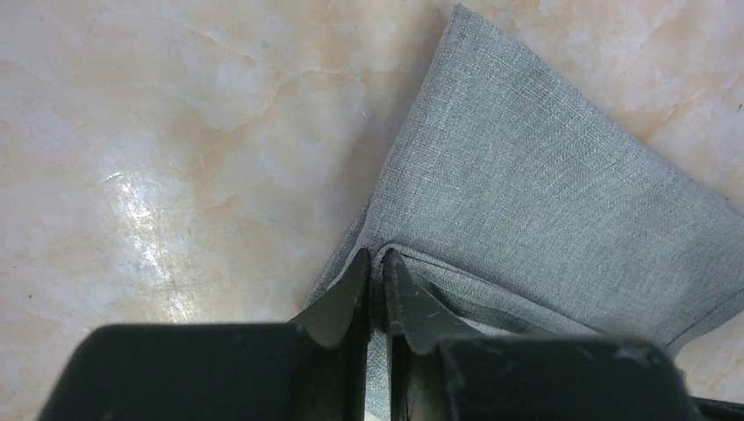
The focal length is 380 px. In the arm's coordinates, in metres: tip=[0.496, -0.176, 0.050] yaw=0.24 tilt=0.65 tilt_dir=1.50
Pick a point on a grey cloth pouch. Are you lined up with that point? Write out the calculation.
Grey cloth pouch: pixel (561, 237)
Going straight down, the gripper lands at: (368, 244)
Error right in the picture ≈ 0.101 m
Error up in the picture ≈ -0.006 m
Picture right, in the arm's axes = (cos(yaw), sin(yaw)) = (cos(0.24), sin(0.24)) = (0.971, 0.238)
Picture up, in the arm's axes = (-sin(yaw), cos(yaw)) = (-0.238, 0.971)
Move = error right × picture right + error up × picture up = 0.101 × (0.971, 0.238) + (-0.006) × (-0.238, 0.971) = (0.099, 0.018) m
Target = tip + move = (0.496, -0.176) + (0.099, 0.018) = (0.595, -0.158) m
Distance to move = √(0.099² + 0.018²) = 0.101 m
Lined up (within 0.02 m)? 0.101 ≥ 0.02, so no
